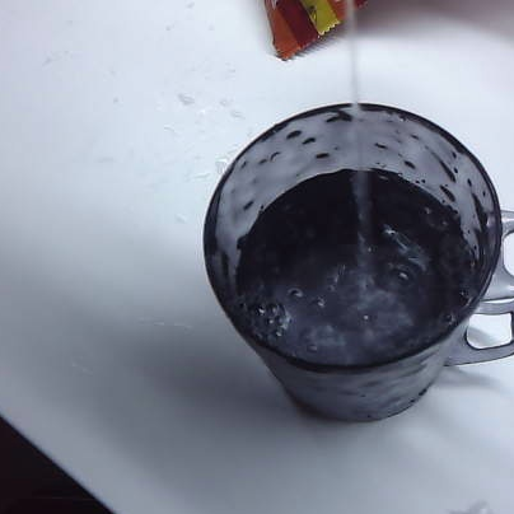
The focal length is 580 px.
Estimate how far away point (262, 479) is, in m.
0.226
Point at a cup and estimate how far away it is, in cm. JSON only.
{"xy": [387, 143], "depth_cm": 17.2}
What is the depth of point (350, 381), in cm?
14.6
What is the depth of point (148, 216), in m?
0.273
